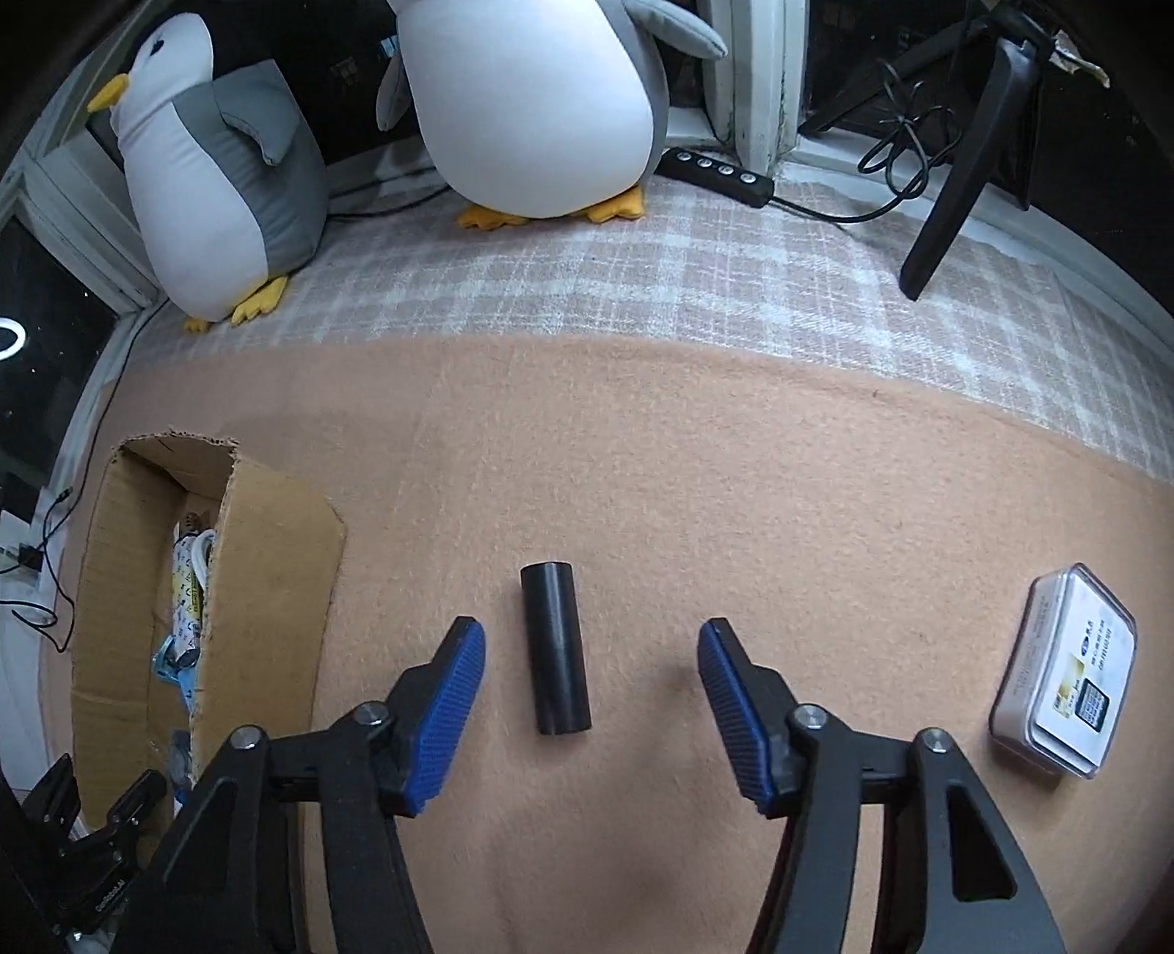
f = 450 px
| distance between the black cylinder seen at 548,584 and the cardboard box seen at 279,534 | 9.4 cm |
| the black cylinder seen at 548,584 width across | 1.6 cm |
